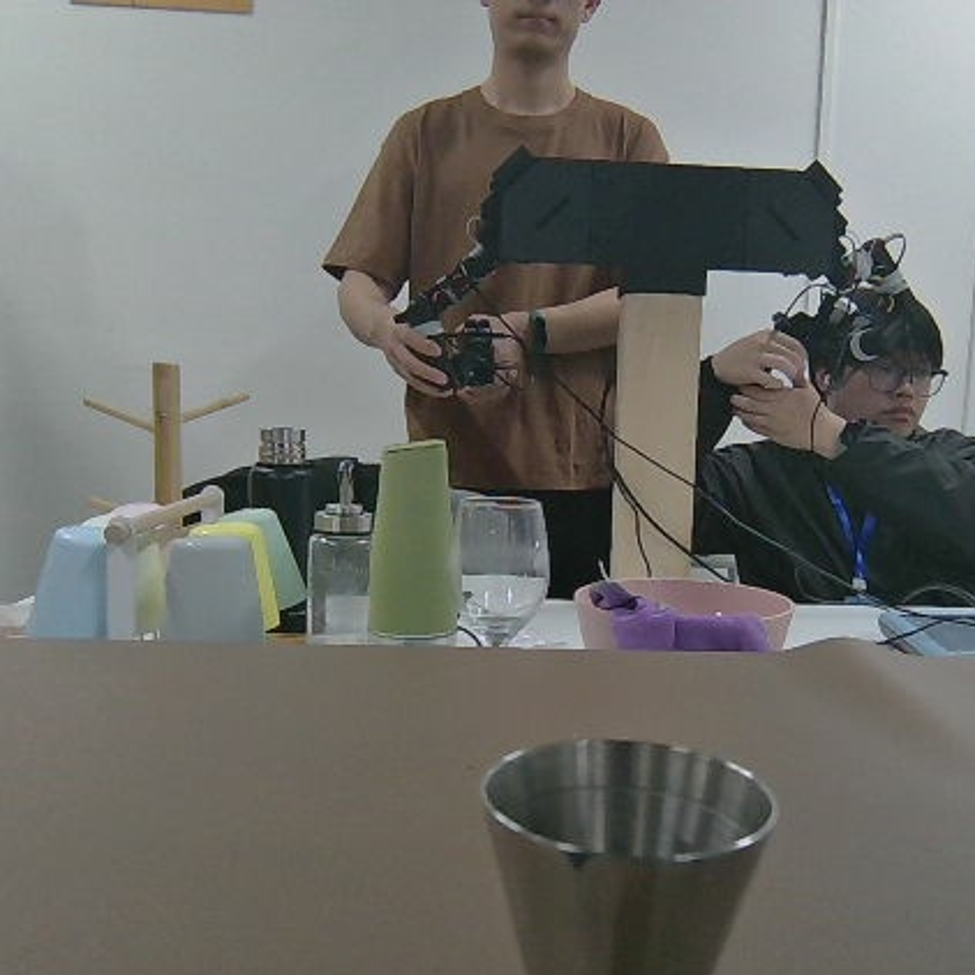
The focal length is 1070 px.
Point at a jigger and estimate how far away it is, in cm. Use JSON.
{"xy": [578, 872], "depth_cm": 15.0}
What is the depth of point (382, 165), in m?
1.70
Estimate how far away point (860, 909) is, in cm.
38.4
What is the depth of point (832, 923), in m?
0.37
